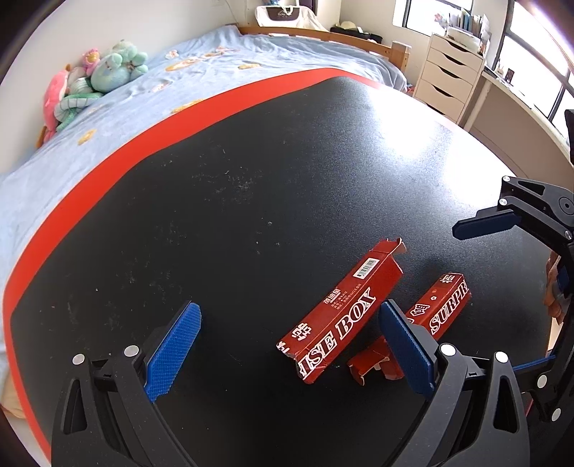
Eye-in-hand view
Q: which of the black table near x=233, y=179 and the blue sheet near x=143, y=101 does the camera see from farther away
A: The blue sheet, by depth.
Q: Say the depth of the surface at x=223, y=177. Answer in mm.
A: Estimated at 163 millimeters.
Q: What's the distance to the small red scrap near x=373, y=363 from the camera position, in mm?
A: It's roughly 92 millimeters from the lens.
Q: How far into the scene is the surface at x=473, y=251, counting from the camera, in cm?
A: Roughly 13.6 centimeters from the viewpoint.
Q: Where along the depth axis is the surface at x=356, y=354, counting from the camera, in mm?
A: It's about 104 millimeters away.
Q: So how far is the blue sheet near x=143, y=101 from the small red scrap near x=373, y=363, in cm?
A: ~71.2 centimeters
